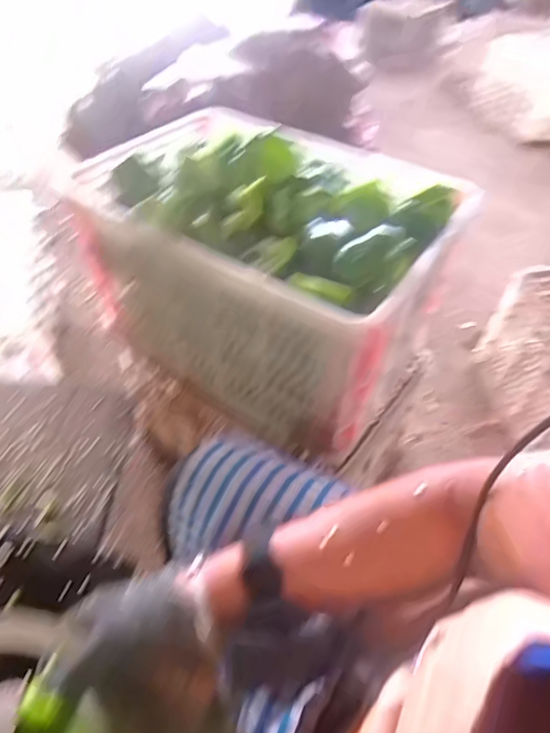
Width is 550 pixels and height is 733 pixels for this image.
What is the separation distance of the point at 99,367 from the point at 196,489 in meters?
0.78

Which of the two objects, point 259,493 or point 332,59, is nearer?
point 259,493

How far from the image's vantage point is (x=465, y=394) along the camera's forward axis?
3.725 ft

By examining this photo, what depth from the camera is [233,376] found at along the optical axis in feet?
2.24

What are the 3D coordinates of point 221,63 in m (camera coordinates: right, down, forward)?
(-0.165, -0.933, 1.413)

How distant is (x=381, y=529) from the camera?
333 millimetres

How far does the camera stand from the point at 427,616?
1.197ft

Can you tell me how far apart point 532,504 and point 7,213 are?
126.4 centimetres

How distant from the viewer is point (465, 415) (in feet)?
3.78

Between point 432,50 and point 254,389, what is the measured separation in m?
2.25

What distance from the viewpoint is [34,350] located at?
0.78 m

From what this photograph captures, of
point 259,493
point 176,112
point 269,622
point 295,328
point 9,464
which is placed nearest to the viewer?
point 269,622

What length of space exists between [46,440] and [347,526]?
17.59 inches

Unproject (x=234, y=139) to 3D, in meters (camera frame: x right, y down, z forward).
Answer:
(-0.054, -0.304, 0.615)

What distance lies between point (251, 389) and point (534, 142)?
6.502ft

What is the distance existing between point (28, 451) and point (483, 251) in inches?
58.09

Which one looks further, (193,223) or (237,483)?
(193,223)

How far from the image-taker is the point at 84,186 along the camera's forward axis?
62.4 cm

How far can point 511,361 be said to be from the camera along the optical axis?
1.00 m

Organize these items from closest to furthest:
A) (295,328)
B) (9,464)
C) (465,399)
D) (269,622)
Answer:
(269,622), (295,328), (9,464), (465,399)

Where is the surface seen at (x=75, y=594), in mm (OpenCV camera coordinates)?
(-204, 234, 469)

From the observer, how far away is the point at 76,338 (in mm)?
1140

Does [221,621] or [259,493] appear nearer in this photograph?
[221,621]
